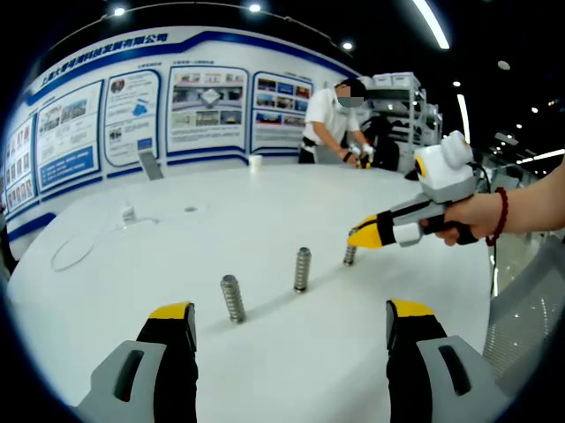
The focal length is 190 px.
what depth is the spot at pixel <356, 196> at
0.604 m
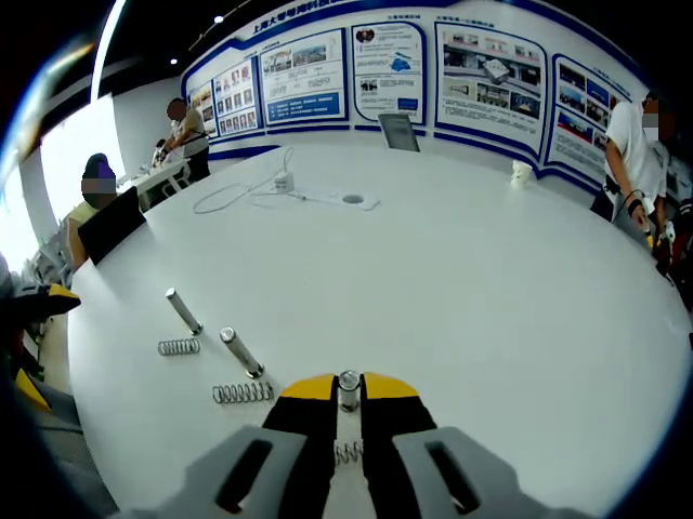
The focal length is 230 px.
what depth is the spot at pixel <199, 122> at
1.690 m
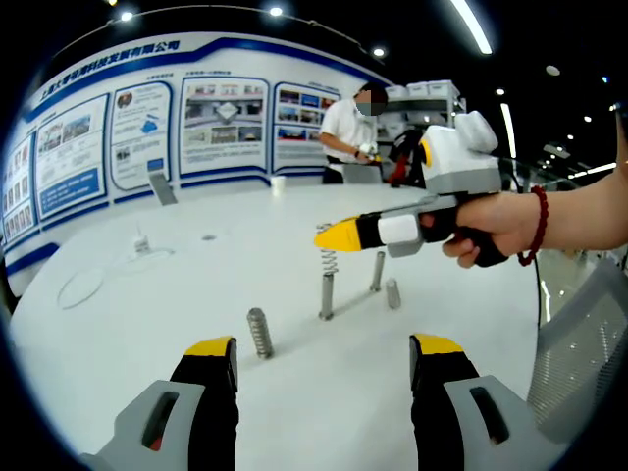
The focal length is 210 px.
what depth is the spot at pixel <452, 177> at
0.132 m
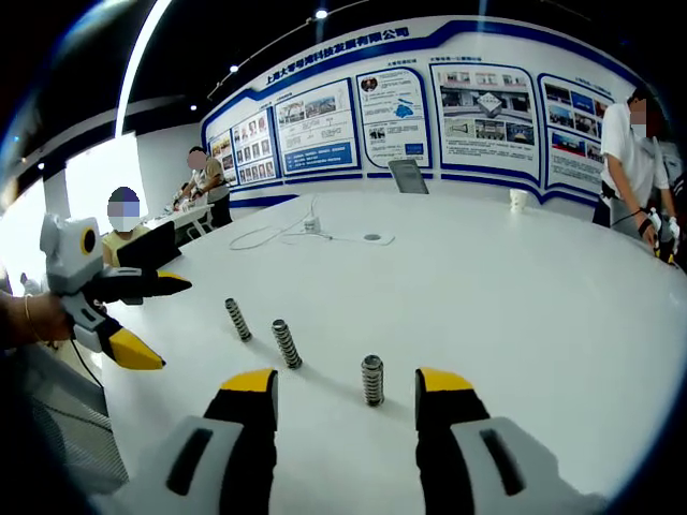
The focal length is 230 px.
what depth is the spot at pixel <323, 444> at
0.134 m
